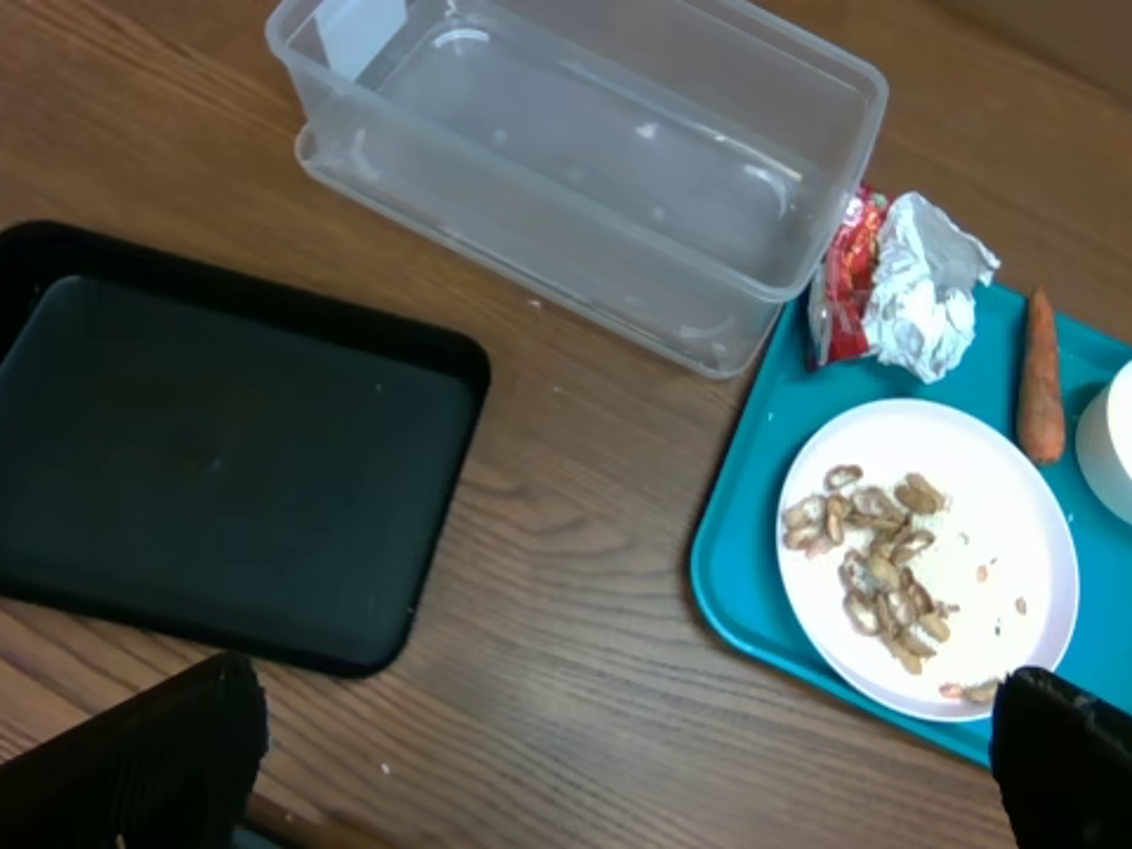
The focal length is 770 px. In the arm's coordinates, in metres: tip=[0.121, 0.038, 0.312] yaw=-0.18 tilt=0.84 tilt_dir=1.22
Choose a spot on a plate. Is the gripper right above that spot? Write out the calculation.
Plate: pixel (904, 435)
Spot straight below the gripper: (506, 715)
Offset right in the picture ~ 0.231 m
Offset up in the picture ~ 0.165 m
Picture right, in the arm's axes = (cos(yaw), sin(yaw)) = (cos(-0.18), sin(-0.18)) = (0.984, -0.179)
Picture up, in the arm's axes = (-sin(yaw), cos(yaw)) = (0.179, 0.984)
Move = offset right * picture right + offset up * picture up = 0.231 * (0.984, -0.179) + 0.165 * (0.179, 0.984) = (0.257, 0.121) m
Target = tip + move = (0.121, 0.038) + (0.257, 0.121) = (0.378, 0.159) m
Length of the move = sqrt(0.257**2 + 0.121**2) = 0.284 m
Lined up (within 0.02 m)? 0.284 >= 0.02, so no
